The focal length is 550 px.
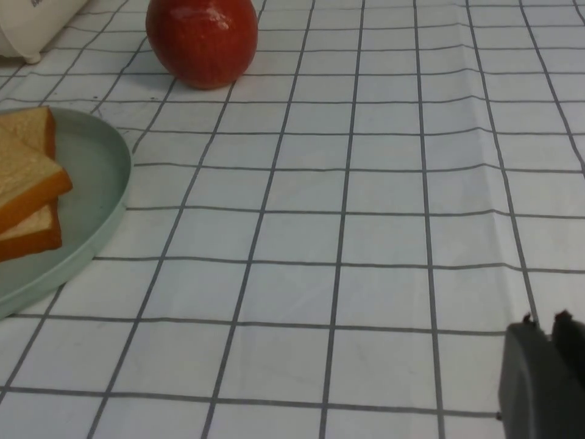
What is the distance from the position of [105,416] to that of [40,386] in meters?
0.037

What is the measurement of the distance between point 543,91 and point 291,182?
0.198 metres

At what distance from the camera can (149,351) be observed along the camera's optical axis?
0.847 ft

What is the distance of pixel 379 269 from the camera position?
11.02 inches

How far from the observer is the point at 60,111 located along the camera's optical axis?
385mm

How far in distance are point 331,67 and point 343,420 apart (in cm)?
29.7

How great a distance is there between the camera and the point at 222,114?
1.321ft

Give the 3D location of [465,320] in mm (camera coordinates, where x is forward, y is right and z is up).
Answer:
(251, 80, -47)

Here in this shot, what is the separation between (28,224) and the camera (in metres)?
0.304

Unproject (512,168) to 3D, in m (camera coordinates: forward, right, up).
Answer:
(0.327, 0.133, 0.031)

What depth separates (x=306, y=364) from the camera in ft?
0.798

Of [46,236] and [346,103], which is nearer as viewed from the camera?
[46,236]

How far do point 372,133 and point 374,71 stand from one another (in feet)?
0.280

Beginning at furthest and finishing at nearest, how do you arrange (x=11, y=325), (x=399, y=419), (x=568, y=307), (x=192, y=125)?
(x=192, y=125) > (x=11, y=325) > (x=568, y=307) > (x=399, y=419)

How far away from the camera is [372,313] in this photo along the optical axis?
0.853 feet

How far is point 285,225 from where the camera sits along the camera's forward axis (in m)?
0.310

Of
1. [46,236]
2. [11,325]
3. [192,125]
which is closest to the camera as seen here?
[11,325]

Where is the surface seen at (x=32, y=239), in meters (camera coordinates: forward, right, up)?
(0.303, -0.137, -0.011)

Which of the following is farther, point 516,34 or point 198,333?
point 516,34

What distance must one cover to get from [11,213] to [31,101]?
0.565 feet

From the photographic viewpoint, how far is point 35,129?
35.7 centimetres

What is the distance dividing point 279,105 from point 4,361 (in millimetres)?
239

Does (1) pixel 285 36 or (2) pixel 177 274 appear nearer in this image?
(2) pixel 177 274
